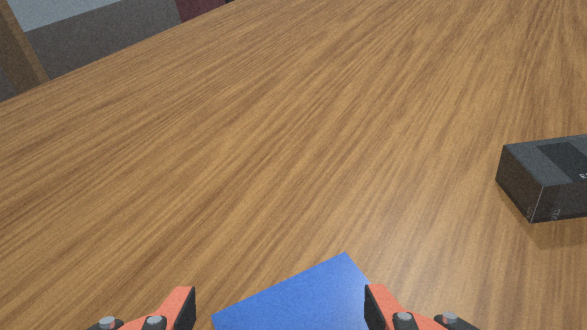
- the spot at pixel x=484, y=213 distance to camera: 0.229 m
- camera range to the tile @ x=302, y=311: 0.188 m
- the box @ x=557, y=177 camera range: 0.204 m
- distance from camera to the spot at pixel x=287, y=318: 0.186 m
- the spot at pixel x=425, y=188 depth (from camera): 0.254 m
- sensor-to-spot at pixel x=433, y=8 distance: 0.588 m
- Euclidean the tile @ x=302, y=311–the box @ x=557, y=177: 0.155 m
